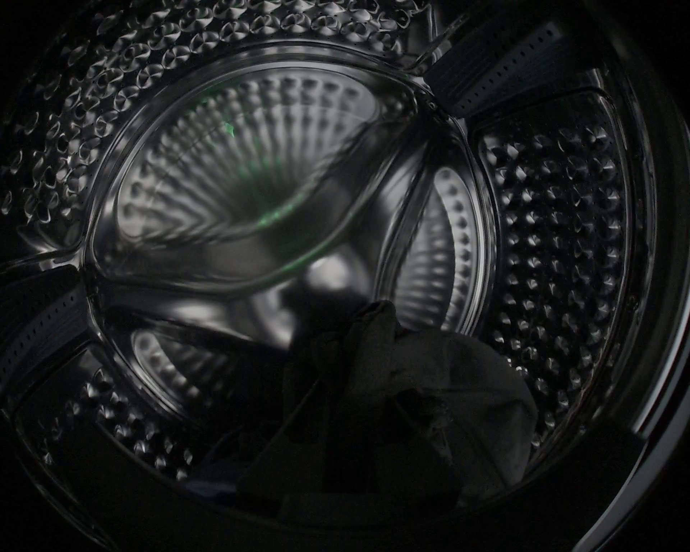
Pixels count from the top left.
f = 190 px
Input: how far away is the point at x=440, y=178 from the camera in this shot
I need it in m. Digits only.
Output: 0.19
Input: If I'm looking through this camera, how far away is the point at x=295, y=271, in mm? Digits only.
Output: 135
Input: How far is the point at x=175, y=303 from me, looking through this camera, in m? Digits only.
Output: 0.12
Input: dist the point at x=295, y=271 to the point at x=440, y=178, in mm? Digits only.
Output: 196
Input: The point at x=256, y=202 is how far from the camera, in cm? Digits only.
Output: 13
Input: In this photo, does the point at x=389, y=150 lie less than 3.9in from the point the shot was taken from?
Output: nope
